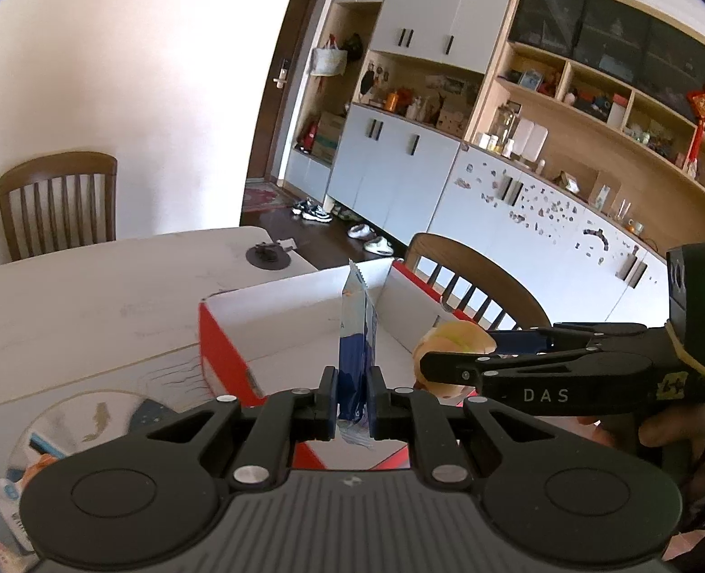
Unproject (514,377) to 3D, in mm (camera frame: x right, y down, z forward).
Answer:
(71, 40, 133)

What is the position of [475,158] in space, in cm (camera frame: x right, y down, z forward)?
(73.2, -76.5, 182.1)

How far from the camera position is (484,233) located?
1.895m

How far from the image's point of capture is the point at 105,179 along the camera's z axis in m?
0.851

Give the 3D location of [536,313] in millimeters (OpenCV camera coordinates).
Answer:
(432, 62, 710)

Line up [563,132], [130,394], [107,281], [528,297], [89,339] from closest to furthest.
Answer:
[130,394], [89,339], [107,281], [528,297], [563,132]

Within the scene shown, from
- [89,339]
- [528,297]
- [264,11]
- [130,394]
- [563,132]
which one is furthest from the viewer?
[563,132]

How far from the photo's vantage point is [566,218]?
1522 millimetres

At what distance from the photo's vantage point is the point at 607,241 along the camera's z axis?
137.8 centimetres

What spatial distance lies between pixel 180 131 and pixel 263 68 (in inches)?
15.61

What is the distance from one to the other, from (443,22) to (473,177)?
1.111 meters

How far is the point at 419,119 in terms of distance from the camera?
7.478 ft

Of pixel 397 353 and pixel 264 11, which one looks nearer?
pixel 397 353

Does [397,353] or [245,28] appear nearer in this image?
[397,353]

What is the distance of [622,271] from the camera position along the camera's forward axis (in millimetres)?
1340

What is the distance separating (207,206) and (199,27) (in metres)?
0.736

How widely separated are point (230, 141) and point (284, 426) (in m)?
1.348

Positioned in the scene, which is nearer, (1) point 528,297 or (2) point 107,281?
(2) point 107,281

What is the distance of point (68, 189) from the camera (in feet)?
2.630

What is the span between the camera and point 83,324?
1.123 ft

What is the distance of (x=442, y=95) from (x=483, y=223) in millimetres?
1086

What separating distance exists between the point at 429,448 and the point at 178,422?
6.4 centimetres

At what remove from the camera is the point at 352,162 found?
249.8 cm
